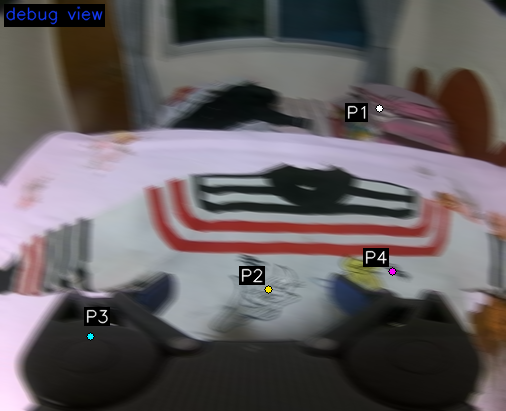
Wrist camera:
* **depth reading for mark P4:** 26.0 cm
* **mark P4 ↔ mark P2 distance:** 16.2 cm
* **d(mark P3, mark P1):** 117.8 cm
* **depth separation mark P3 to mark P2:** 20.4 cm
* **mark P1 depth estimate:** 89.1 cm
